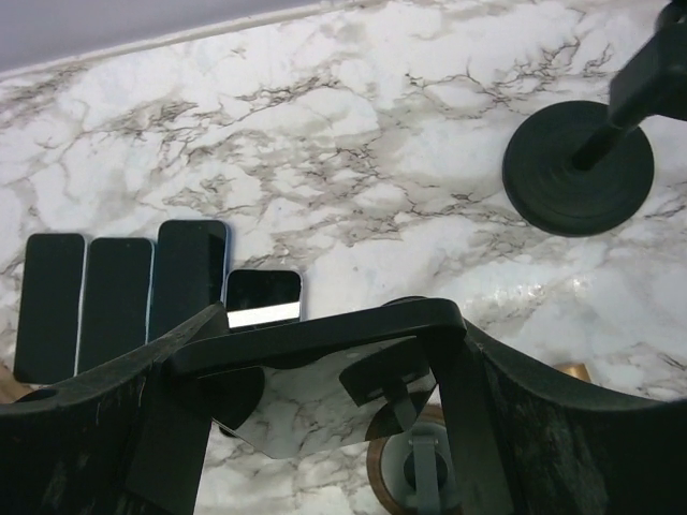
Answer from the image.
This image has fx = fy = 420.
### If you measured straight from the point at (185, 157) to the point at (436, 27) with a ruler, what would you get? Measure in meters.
About 0.266 meters

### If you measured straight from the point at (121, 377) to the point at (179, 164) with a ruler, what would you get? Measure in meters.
About 0.362 meters

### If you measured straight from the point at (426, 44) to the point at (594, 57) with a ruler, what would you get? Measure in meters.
About 0.142 meters

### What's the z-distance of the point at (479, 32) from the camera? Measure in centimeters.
About 37.5 centimeters

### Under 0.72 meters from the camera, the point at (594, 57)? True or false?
True

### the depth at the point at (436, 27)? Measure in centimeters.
About 38.2 centimeters

